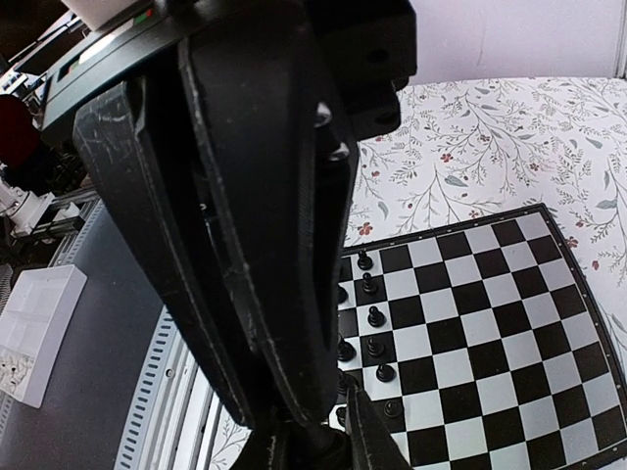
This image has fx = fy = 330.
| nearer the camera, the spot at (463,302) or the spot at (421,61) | spot at (463,302) |
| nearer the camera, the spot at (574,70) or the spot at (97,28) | spot at (97,28) |
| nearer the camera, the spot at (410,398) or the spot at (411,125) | spot at (410,398) |
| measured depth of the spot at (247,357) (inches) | 3 |
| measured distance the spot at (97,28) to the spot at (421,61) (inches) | 27 |
